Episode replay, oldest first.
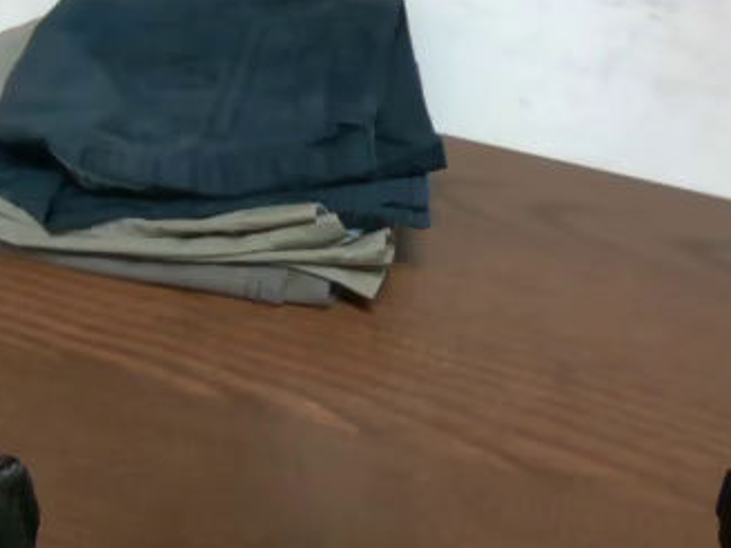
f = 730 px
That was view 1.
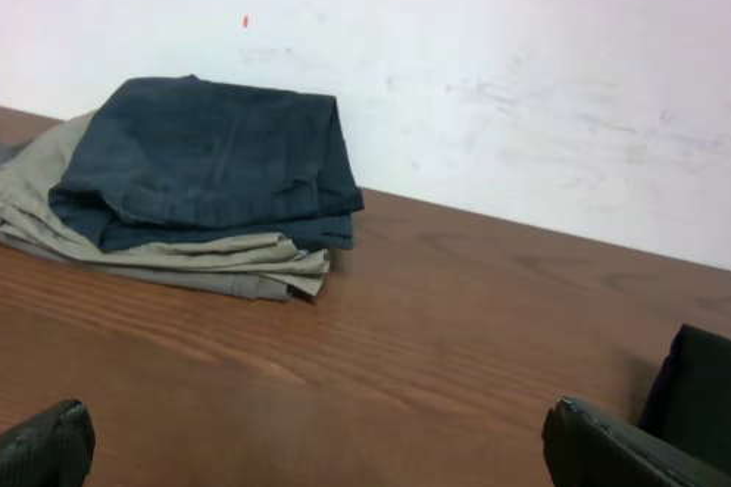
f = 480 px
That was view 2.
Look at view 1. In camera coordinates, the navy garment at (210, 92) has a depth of 0.433 meters.
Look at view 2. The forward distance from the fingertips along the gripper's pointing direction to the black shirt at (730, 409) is 0.155 meters.
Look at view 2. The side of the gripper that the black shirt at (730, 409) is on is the right.
